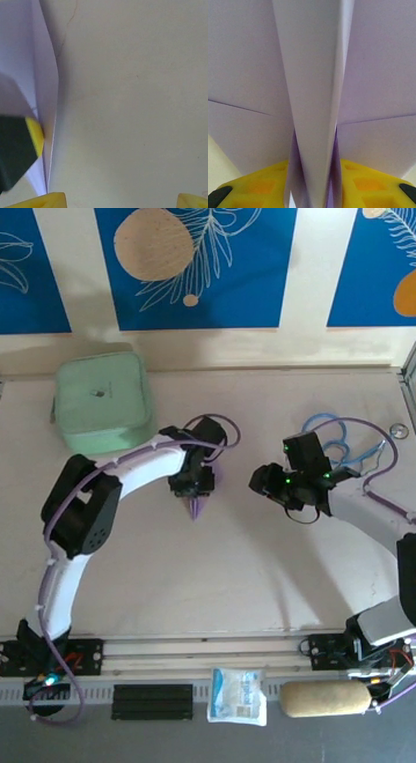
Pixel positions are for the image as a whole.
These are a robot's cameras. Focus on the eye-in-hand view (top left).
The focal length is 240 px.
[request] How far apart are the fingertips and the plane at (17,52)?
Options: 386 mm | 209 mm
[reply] 209 mm
